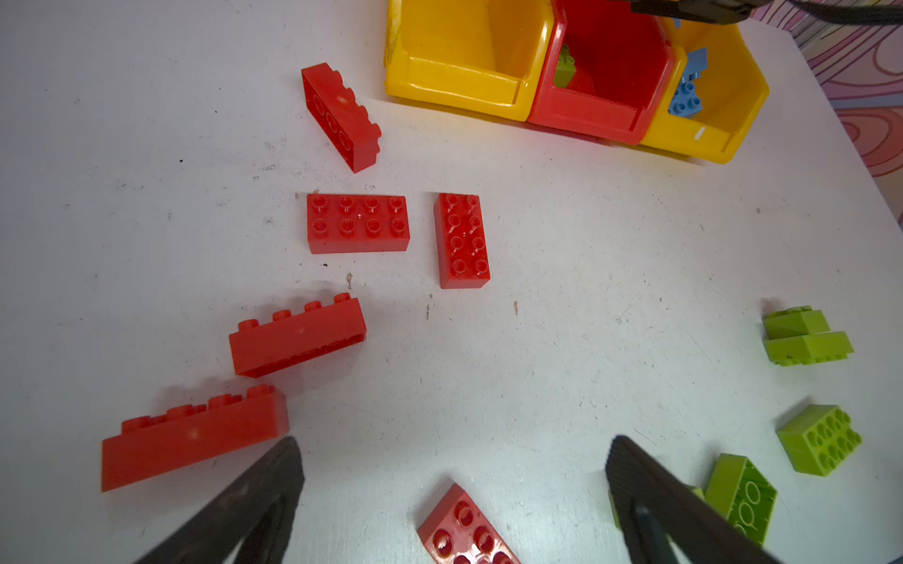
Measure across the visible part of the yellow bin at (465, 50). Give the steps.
Physical size ≈ 12.0 cm
Edge pixels: (385, 48), (543, 61)
Size in pixels = sqrt((543 - 385)^2 + (61 - 48)^2) = 159 px
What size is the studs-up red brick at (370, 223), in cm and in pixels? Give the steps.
Physical size ≈ 6.2 cm
Edge pixels: (307, 223), (407, 223)
Size in pixels = 407 - 307 = 100 px
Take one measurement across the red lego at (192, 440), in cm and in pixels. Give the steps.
Physical size ≈ 2.5 cm
Edge pixels: (181, 406), (199, 461)
Size in pixels = sqrt((199 - 181)^2 + (461 - 406)^2) = 58 px
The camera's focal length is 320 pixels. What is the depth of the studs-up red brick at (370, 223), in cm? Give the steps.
Depth = focal length * physical size / size in pixels = 320 * 6.2 / 100 = 19.8 cm
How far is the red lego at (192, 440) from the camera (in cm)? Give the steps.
Depth = focal length * physical size / size in pixels = 320 * 2.5 / 58 = 13.8 cm
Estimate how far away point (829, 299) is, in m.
0.363
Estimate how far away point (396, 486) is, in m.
0.183
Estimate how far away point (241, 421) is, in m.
0.147
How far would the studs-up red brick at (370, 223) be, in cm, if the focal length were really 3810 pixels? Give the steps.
Depth = focal length * physical size / size in pixels = 3810 * 6.2 / 100 = 236.2 cm
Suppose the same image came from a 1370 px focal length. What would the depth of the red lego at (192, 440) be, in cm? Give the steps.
Depth = focal length * physical size / size in pixels = 1370 * 2.5 / 58 = 59.1 cm
